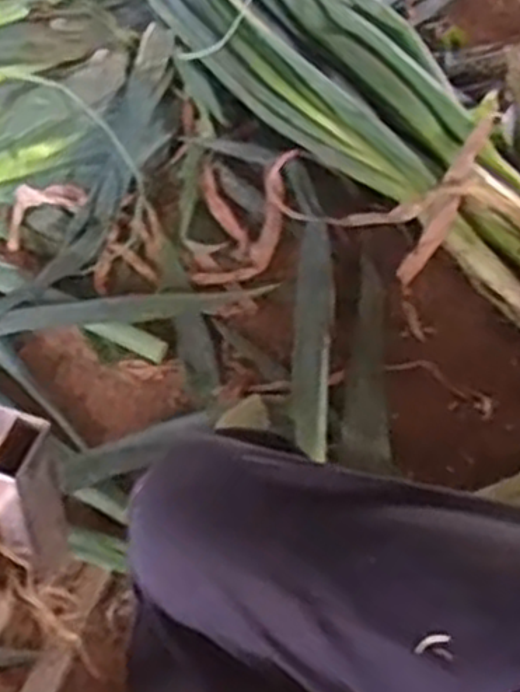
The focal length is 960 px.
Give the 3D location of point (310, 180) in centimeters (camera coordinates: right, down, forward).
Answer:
(5.6, -18.6, 106.4)

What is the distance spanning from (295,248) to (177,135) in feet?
0.64

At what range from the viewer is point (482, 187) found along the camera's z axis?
103.0cm

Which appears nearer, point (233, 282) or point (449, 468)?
point (449, 468)

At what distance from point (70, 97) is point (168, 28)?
157 millimetres

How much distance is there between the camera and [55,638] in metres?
0.65

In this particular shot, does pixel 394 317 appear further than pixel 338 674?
Yes

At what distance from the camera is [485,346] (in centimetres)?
96.2

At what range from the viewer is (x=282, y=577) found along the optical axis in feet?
1.37

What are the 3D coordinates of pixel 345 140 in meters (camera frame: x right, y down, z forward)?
(0.097, -0.233, 1.071)

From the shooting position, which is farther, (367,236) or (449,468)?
(367,236)

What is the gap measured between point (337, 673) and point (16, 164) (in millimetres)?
761

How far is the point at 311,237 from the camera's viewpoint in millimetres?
1032

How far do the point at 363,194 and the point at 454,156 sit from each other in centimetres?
11.2

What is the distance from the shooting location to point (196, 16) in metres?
1.11

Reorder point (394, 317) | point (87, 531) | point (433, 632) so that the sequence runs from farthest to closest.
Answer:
point (394, 317) > point (87, 531) > point (433, 632)

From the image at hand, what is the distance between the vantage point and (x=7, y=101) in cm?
103.0

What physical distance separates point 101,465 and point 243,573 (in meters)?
0.49

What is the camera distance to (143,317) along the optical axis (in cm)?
96.6

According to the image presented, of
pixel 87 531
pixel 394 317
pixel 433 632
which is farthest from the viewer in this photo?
pixel 394 317

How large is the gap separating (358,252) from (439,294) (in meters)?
0.10

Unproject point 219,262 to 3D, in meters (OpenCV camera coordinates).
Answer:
(-0.043, -0.090, 1.030)

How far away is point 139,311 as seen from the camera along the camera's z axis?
96.1cm
